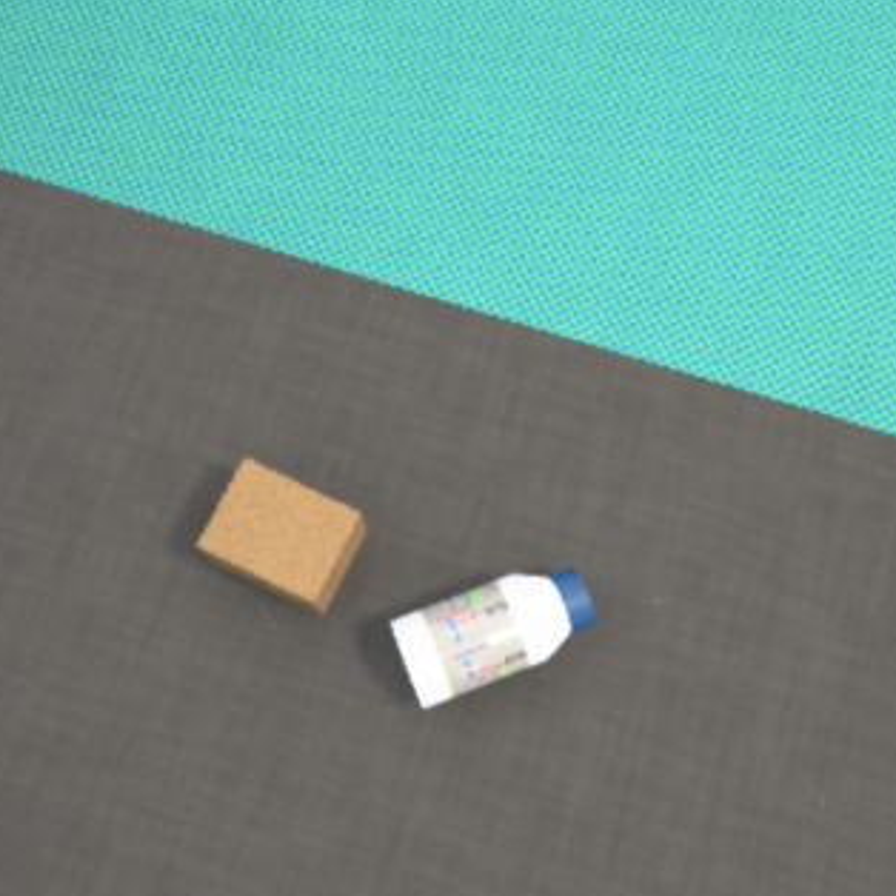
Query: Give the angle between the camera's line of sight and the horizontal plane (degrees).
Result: 74
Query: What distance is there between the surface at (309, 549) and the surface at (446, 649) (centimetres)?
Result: 8.1
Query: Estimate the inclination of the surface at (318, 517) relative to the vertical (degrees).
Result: 90
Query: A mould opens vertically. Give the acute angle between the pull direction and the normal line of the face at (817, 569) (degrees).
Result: 0
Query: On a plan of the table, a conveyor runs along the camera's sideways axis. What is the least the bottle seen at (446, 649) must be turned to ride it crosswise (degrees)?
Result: 67
